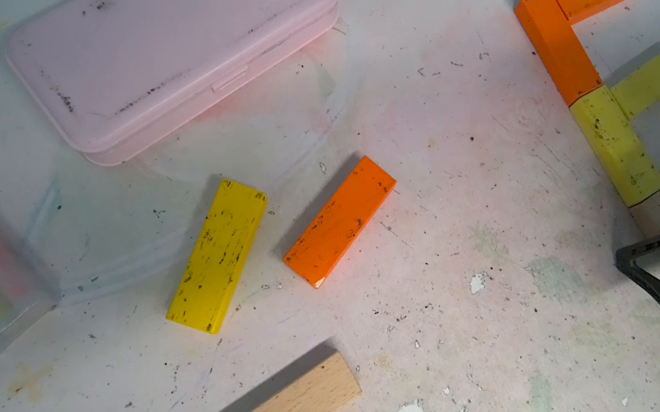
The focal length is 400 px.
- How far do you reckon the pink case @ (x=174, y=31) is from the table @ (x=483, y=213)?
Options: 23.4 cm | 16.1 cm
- 23.4 cm
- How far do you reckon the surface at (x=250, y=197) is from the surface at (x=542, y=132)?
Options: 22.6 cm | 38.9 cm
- 22.6 cm
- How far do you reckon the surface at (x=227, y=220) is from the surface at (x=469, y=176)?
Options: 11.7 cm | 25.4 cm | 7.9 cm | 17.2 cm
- 17.2 cm
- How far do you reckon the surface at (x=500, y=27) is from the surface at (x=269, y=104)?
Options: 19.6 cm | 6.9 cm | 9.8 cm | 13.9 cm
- 19.6 cm
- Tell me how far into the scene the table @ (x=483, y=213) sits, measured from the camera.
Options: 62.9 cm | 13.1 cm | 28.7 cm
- 28.7 cm
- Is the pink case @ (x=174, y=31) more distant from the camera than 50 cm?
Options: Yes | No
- No
